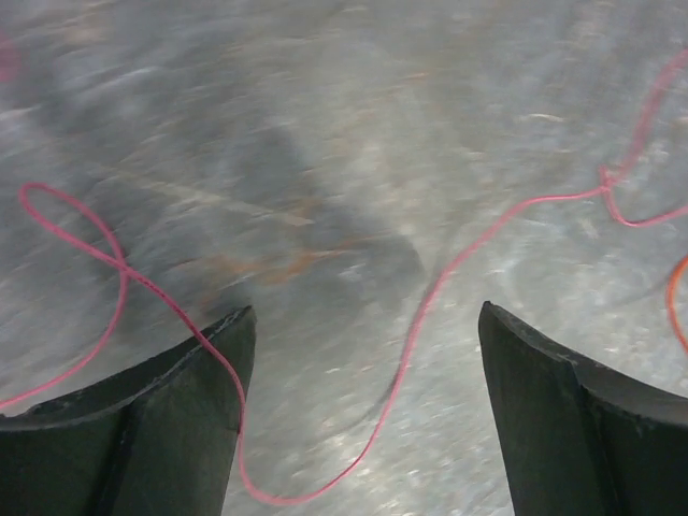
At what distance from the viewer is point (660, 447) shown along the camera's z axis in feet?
0.179

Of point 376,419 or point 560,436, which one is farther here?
point 376,419

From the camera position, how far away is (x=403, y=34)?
136 mm

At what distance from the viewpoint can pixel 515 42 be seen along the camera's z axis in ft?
0.480

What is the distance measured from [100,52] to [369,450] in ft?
0.542

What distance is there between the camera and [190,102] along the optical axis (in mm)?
127

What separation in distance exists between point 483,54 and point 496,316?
8.3 centimetres

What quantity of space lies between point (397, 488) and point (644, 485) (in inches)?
6.37

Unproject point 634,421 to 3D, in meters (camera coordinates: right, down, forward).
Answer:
(0.040, 0.023, 0.061)

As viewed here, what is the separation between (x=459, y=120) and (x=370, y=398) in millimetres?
108

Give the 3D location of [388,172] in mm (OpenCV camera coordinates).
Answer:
(15, -28, 150)

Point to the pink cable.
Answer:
(426, 306)

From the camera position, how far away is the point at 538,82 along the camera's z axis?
0.153m

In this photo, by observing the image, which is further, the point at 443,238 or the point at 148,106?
the point at 443,238

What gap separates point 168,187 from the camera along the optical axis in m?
0.133

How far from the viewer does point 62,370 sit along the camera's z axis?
14.3 centimetres

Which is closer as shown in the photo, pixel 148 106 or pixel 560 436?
pixel 560 436

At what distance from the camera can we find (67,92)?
119 mm
